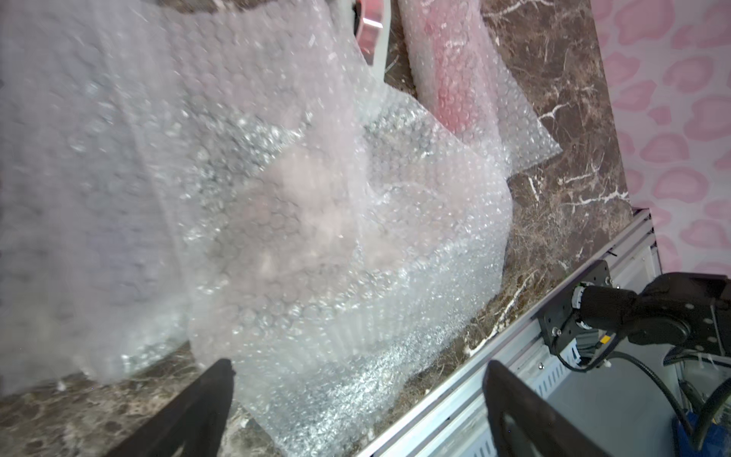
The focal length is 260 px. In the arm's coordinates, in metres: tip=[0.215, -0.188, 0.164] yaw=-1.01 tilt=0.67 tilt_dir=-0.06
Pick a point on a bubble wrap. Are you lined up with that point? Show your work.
Bubble wrap: pixel (468, 89)
Going straight down, the gripper lands at: (286, 296)
Offset right in the picture: about 0.166 m
Offset up in the picture: about 0.191 m
Picture right, in the arm's axes = (cos(yaw), sin(yaw)) = (cos(-1.01), sin(-1.01)) = (0.532, -0.847)
Picture up, in the arm's axes = (-sin(yaw), cos(yaw)) = (0.847, 0.532)
Move = offset right * picture right + offset up * picture up = 0.166 * (0.532, -0.847) + 0.191 * (0.847, 0.532) = (0.250, -0.039) m
Target = tip + move = (0.215, -0.188) + (0.250, -0.039) = (0.465, -0.227) m
Length of the move = sqrt(0.250^2 + (-0.039)^2) = 0.253 m
Lined up (within 0.02 m)? 0.253 >= 0.02, so no
